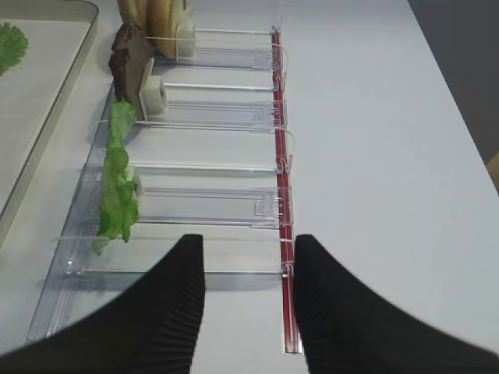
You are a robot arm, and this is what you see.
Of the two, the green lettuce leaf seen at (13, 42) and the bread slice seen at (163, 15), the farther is the green lettuce leaf.
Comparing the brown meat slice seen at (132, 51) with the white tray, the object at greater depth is the white tray.
